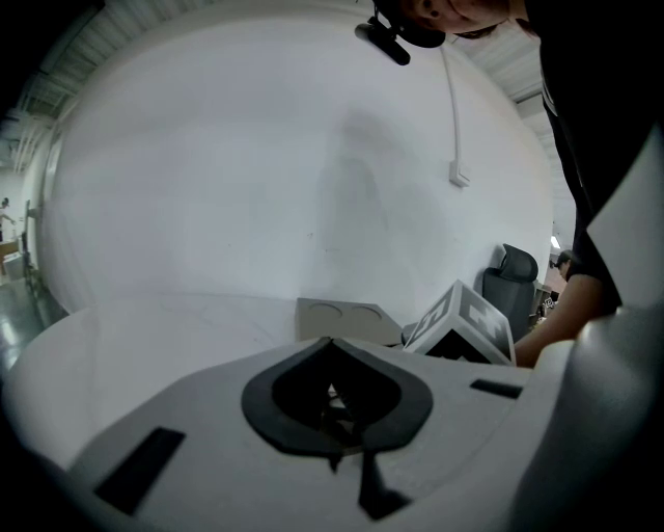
Pixel (274, 165) lies at roughly 0.411m from the camera.
The camera is separated from pixel (265, 312) by 0.400m.
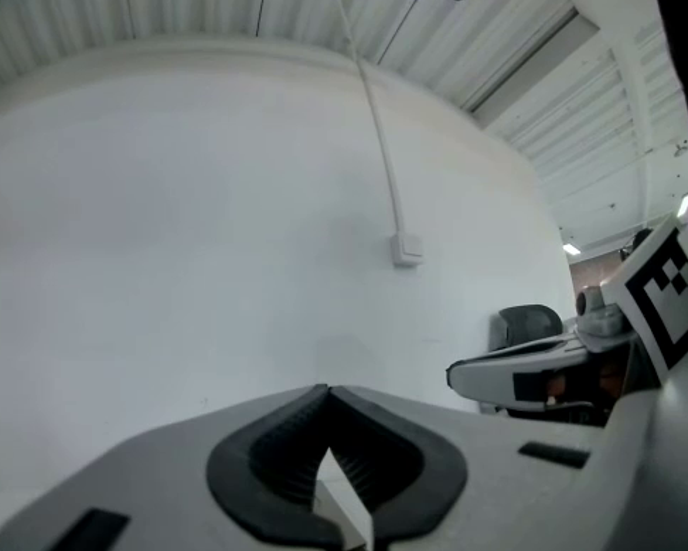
Pixel (465, 166) lies at roughly 0.965m from the camera.
The camera is separated from pixel (282, 411) by 0.077m.
